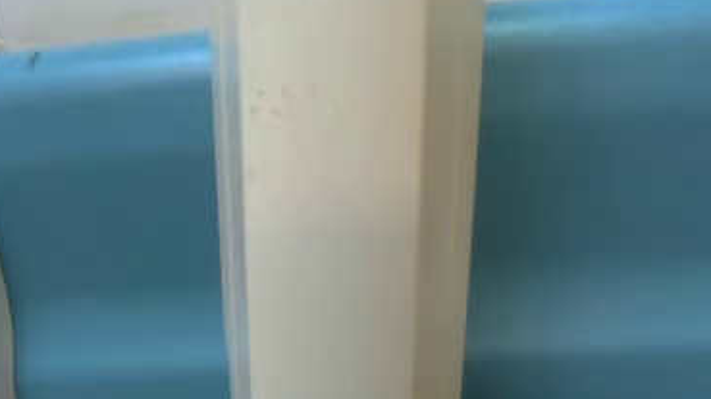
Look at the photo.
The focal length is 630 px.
The pipette seen at (343, 230) is how far from the camera?

2.3 inches, roughly.

Pixel (162, 184) is how far from the camera?

3.6 inches, roughly.

Pixel (488, 307) is how far from the camera?

3.6 inches, roughly.

Pixel (513, 228) is how far from the camera?

3.5 inches, roughly.

Pixel (35, 330) is how far from the camera?

3.9 inches, roughly.

